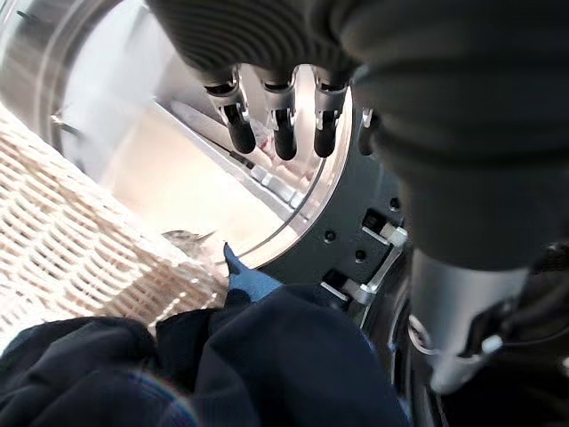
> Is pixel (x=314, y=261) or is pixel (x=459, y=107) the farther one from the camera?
Pixel (x=314, y=261)
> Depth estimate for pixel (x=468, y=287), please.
About 84 millimetres
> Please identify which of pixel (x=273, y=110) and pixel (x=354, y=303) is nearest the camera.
Pixel (x=273, y=110)
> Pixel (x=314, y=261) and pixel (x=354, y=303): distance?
About 61 millimetres
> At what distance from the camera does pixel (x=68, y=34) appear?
About 321 millimetres
